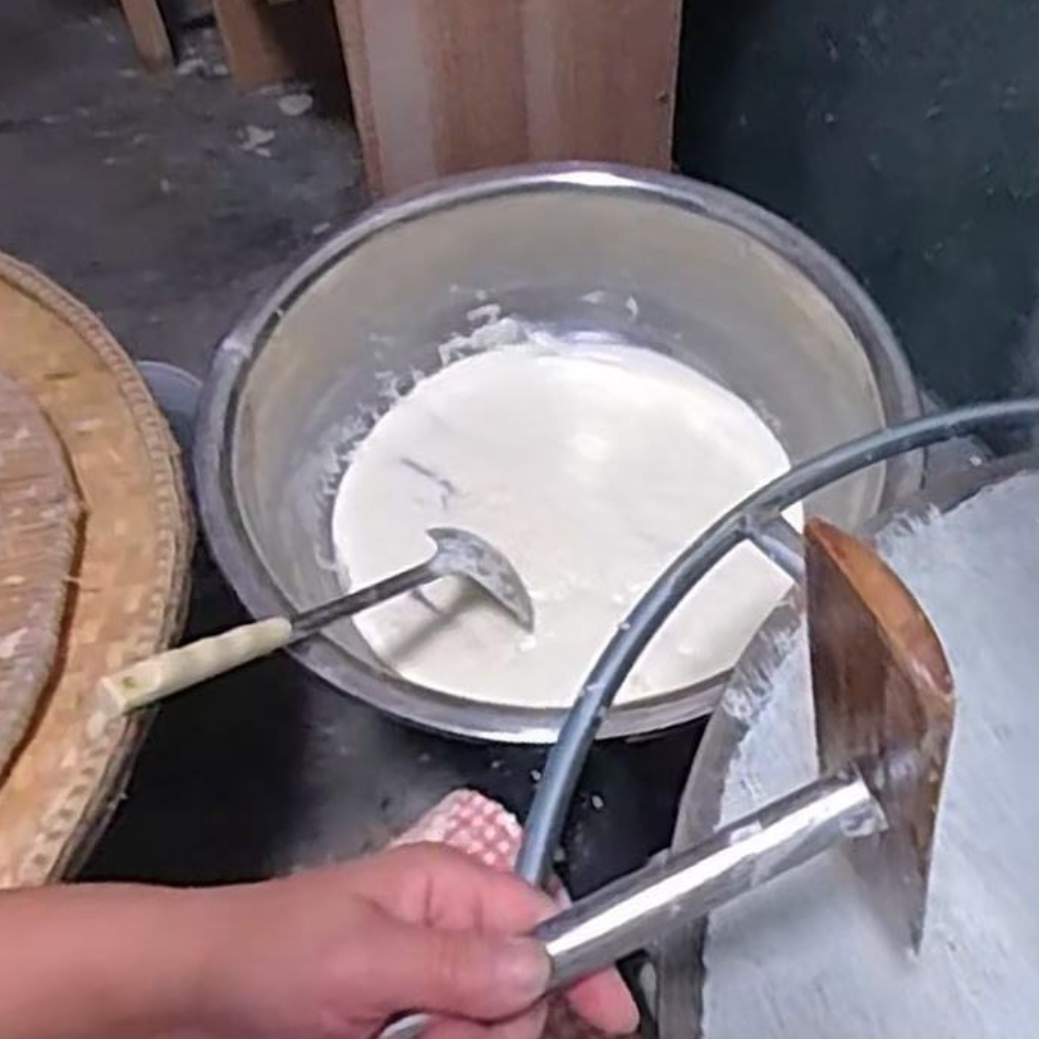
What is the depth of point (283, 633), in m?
0.759
